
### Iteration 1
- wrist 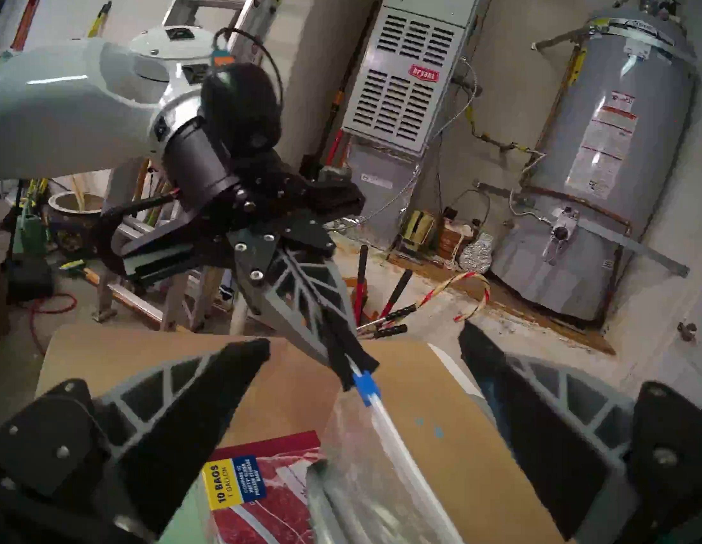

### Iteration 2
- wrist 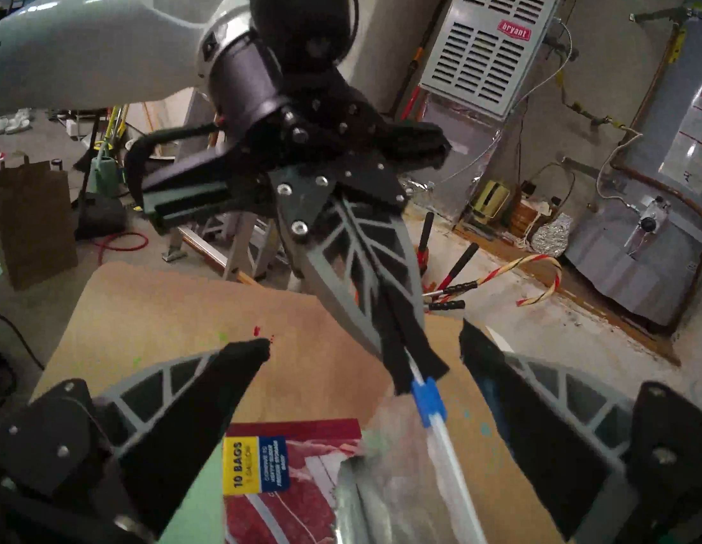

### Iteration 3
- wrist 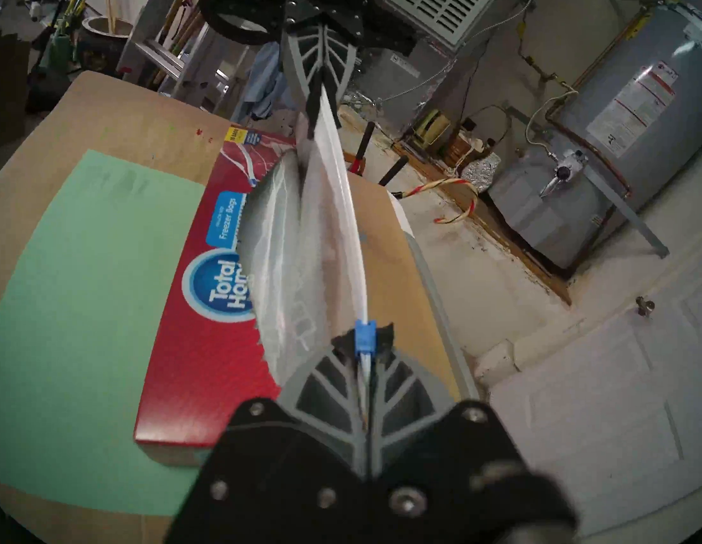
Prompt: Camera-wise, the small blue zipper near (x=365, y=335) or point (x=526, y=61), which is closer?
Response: small blue zipper near (x=365, y=335)

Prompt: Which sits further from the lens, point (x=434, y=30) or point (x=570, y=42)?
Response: point (x=570, y=42)

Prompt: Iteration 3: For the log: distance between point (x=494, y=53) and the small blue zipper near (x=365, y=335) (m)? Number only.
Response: 1.98

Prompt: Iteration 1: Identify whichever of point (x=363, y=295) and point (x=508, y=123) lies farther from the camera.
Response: point (x=508, y=123)

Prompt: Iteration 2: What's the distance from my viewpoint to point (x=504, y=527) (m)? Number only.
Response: 0.21

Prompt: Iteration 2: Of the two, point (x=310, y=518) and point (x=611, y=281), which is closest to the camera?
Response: point (x=310, y=518)

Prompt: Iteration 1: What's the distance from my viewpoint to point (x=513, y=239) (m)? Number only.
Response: 1.42

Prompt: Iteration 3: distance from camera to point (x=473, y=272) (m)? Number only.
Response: 1.43

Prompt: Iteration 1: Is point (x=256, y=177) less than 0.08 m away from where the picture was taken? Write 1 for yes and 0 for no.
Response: 0

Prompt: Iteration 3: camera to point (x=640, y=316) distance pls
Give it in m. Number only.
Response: 0.99

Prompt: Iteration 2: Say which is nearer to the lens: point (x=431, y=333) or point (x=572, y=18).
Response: point (x=431, y=333)

